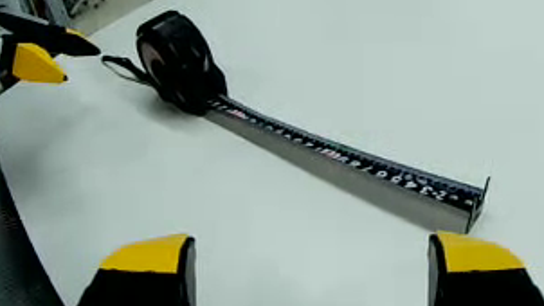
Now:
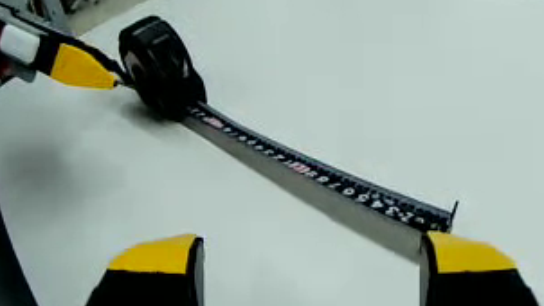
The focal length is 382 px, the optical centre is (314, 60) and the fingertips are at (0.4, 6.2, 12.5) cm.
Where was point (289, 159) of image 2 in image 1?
[318, 146]
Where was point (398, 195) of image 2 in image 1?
[431, 175]
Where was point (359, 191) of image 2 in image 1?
[391, 173]
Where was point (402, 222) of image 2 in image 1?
[437, 200]
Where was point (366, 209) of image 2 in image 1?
[400, 190]
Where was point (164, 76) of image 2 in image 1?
[185, 69]
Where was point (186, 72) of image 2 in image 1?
[207, 66]
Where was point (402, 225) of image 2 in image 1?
[437, 203]
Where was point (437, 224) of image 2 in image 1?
[471, 201]
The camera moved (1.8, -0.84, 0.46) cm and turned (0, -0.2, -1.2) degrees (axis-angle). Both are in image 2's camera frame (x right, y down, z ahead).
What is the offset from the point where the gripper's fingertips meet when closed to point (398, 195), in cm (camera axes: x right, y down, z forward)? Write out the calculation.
Match in image 1: (431, 175)
Lens distortion: large, but it mostly cancels out here
With the camera's turn undone = (431, 175) rotated by (0, 0.2, 1.2) degrees = (430, 178)
Parallax in x = 430 - 398 = 32 px
Pixels from centre = 430 - 314 = 116 px
Depth = (focal length * move right - pixels from centre * move ahead) / parallax = (382 * 1.8 - 116 * 0.46) / 32 = (687.6 - 53.36) / 32 = 634.24 / 32 = 19.8 cm
Right of the camera: about 4.7 cm
Down from the camera: about 7.4 cm
From the fingertips = (right, down, depth) - fingertips = (4.7, 7.4, 19.8) - (0.4, 6.2, 12.5) = (4.3, 1.2, 7.3) cm
Between the fingers? no
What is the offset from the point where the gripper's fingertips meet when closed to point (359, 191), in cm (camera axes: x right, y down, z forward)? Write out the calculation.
Match in image 1: (391, 173)
Lens distortion: small
With the camera's turn undone = (391, 173) rotated by (0, 0.2, 1.2) degrees = (390, 175)
Parallax in x = 390 - 359 = 31 px
Pixels from centre = 390 - 314 = 76 px
Depth = (focal length * move right - pixels from centre * move ahead) / parallax = (382 * 1.8 - 76 * 0.46) / 31 = (687.6 - 34.96) / 31 = 652.64 / 31 = 21.1 cm
Right of the camera: about 2.6 cm
Down from the camera: about 7.6 cm
From the fingertips = (right, down, depth) - fingertips = (2.6, 7.6, 21.1) - (0.4, 6.2, 12.5) = (2.2, 1.4, 8.6) cm
Between the fingers? no
